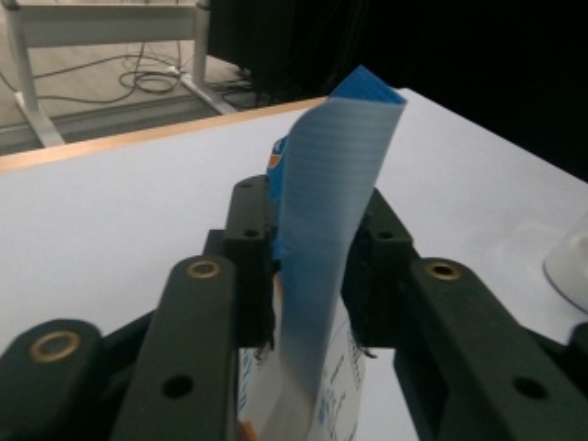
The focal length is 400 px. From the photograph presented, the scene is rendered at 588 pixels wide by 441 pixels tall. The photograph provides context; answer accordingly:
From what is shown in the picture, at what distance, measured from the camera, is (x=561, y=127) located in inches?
46.32

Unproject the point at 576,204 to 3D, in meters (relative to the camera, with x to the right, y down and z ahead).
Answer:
(0.329, -0.018, 0.479)

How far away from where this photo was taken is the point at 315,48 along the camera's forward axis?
1.717m

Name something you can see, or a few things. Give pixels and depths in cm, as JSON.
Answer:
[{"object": "bag", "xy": [327, 184], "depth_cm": 8.2}]

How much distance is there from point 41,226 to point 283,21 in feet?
5.573

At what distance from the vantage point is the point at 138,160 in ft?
1.159

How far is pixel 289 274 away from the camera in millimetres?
91

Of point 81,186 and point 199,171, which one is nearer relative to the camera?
point 81,186

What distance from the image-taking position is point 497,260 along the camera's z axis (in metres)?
0.362

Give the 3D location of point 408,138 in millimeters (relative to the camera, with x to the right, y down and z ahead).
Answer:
(145, -104, 514)

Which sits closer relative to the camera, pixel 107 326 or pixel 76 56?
pixel 107 326

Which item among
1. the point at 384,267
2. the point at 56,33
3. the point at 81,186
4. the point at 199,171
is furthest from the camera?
the point at 56,33

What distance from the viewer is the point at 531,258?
376 millimetres

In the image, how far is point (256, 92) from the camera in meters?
2.079

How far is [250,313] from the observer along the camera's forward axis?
87mm

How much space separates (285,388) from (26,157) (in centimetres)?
36.7

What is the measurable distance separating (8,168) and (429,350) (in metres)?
0.356

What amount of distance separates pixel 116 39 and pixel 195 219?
1.563 meters
